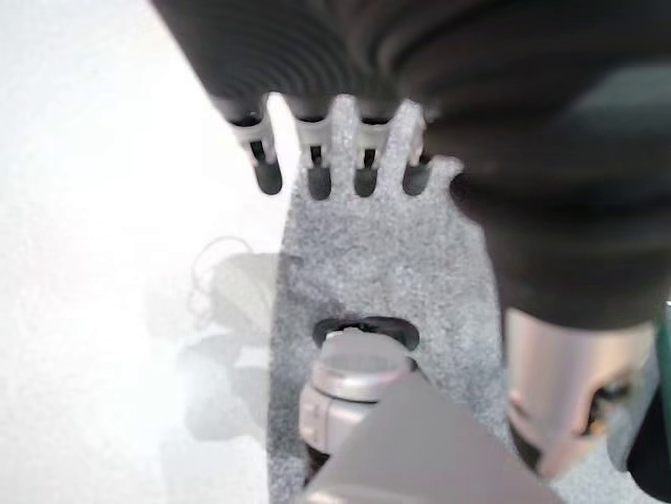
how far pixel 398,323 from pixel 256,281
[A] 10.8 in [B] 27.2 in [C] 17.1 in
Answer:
A
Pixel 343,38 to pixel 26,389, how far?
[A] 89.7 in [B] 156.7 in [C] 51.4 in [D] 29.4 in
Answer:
D
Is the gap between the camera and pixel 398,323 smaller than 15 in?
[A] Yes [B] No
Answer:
B
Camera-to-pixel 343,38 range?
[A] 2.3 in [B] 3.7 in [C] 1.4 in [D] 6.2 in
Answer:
A
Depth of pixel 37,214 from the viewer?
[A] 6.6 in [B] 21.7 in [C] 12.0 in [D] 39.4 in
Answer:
B
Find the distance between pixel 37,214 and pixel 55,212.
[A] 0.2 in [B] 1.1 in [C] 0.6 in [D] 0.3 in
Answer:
B
